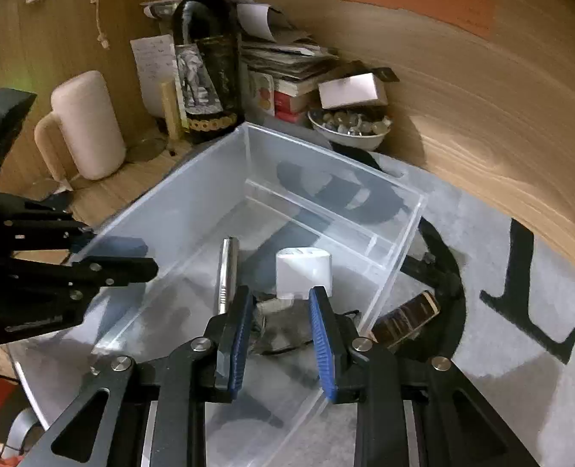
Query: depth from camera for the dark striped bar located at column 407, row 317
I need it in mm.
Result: 178
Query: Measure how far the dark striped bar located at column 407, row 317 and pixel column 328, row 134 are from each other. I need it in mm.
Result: 221
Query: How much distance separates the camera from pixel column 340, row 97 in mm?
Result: 285
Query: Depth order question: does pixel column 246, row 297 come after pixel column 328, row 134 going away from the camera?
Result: no
